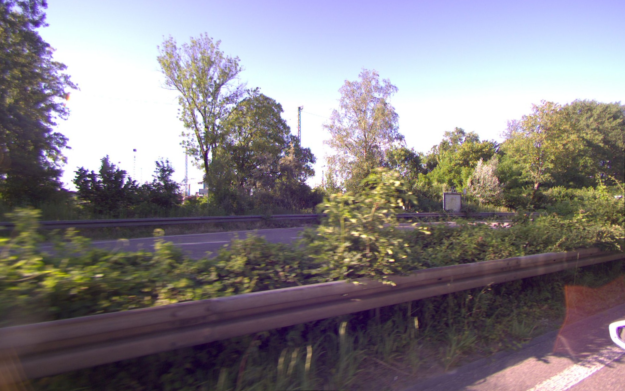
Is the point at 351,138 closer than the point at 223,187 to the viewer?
No

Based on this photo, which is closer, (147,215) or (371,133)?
(147,215)

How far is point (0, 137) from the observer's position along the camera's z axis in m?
18.1

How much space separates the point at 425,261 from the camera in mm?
3870

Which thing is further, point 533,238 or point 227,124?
point 227,124

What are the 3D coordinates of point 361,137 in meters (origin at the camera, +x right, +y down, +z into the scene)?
(3.95, -4.91, 27.29)

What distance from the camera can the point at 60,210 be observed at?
15.0 m

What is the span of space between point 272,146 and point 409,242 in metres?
30.7

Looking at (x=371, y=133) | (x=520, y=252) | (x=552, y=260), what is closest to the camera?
(x=520, y=252)

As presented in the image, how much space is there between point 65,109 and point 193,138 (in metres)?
12.3

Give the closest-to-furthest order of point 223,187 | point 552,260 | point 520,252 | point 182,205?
1. point 520,252
2. point 552,260
3. point 182,205
4. point 223,187

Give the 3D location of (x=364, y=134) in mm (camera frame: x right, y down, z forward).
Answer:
(4427, -5440, 28817)

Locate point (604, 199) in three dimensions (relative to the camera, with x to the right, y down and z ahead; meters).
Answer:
(6.54, 0.04, 7.24)

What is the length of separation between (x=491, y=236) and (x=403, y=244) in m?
2.55

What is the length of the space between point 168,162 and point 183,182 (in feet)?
4.62

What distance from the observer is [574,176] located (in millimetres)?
77938

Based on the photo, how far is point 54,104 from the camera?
31.1 m

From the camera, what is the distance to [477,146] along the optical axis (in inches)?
1970

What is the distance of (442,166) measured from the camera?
161ft

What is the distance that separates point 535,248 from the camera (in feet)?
16.3

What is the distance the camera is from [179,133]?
123 ft

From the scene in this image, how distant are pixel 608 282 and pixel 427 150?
58.1 metres

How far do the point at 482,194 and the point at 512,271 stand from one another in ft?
114
